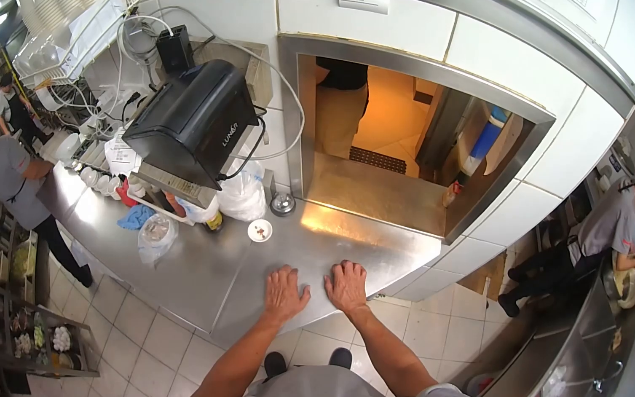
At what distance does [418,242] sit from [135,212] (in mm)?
964

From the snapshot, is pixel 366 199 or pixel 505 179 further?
pixel 366 199

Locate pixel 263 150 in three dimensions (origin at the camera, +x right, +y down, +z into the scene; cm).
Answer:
(-13.9, -12.2, 64.6)

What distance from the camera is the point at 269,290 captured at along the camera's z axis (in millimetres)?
637

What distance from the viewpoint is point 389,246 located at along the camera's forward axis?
75.8 cm

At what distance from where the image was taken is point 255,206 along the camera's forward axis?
721 millimetres

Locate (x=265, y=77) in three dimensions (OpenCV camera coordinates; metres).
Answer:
(-0.100, -0.236, 0.457)

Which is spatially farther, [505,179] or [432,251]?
[432,251]

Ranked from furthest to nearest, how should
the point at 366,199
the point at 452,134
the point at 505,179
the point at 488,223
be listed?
the point at 452,134 → the point at 366,199 → the point at 488,223 → the point at 505,179

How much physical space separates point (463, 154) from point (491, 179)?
3.490 ft

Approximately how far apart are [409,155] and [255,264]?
1743mm

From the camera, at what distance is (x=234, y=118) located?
34.6 centimetres

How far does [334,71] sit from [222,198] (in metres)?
0.740

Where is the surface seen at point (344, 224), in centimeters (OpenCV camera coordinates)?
(8.2, 8.0, 79.2)

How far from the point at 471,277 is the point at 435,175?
0.847 m

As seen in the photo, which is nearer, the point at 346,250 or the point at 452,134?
the point at 346,250

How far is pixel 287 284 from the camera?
0.623 m

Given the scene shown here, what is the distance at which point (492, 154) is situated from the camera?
0.543m

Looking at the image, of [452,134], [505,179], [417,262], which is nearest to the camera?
[505,179]

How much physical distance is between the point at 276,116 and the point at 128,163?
1.138 feet

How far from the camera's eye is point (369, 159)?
80.21 inches

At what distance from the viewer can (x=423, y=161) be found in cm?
201.8

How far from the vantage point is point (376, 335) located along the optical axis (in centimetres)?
52.6
